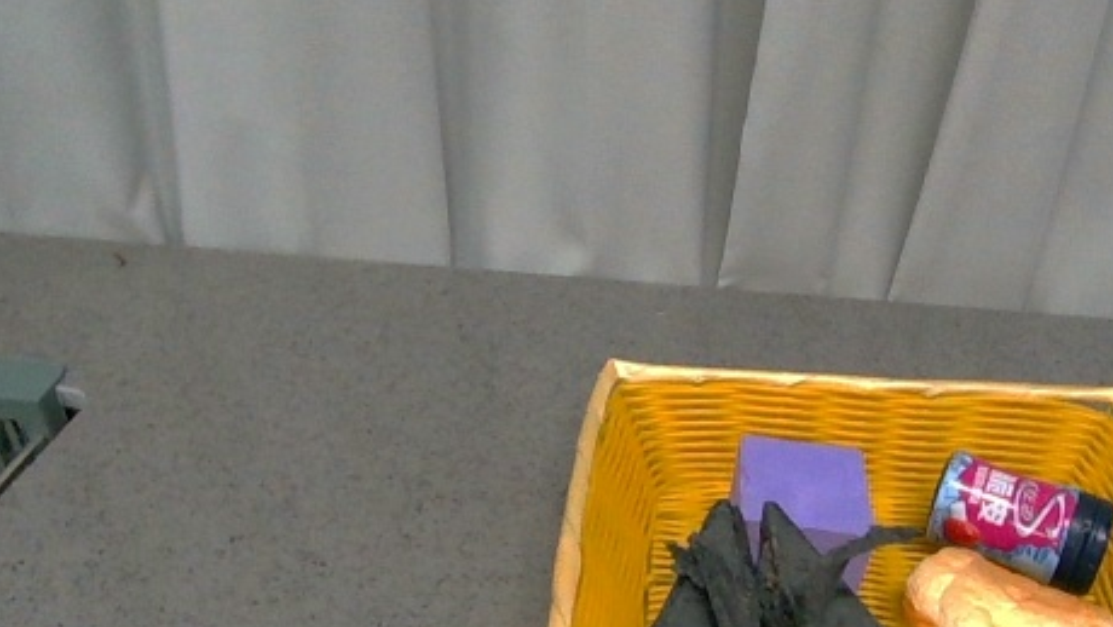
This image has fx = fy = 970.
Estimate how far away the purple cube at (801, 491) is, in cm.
44.9
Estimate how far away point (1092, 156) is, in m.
0.656
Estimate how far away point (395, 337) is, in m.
0.644
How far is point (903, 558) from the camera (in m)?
0.489
